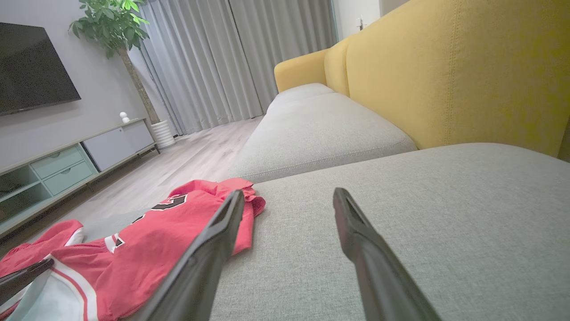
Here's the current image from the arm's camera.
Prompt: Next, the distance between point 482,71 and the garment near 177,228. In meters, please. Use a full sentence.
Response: Going straight from point 482,71 to the garment near 177,228 covers 0.616 meters.

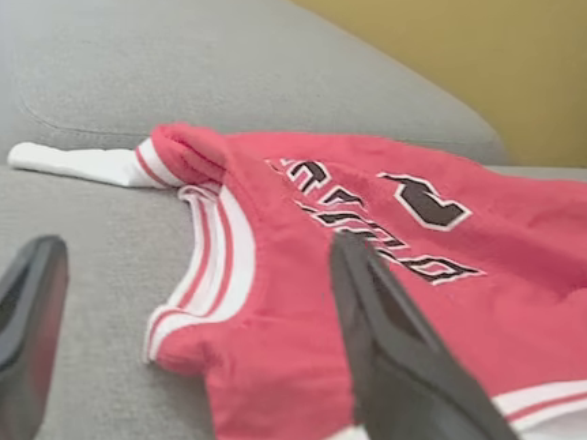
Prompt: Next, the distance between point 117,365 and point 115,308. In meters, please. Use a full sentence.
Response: Going straight from point 117,365 to point 115,308 covers 0.034 meters.

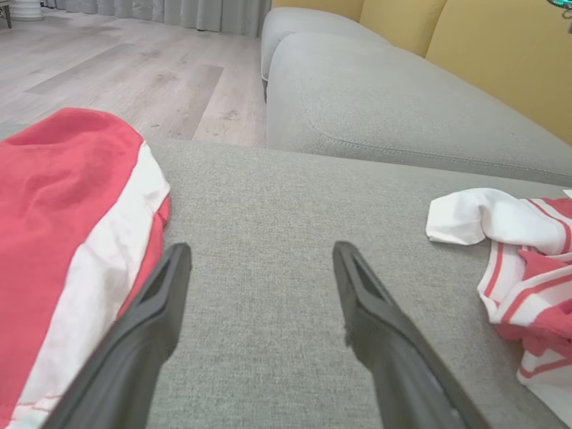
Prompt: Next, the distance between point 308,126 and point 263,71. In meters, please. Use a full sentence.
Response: Going straight from point 308,126 to point 263,71 covers 1.267 meters.

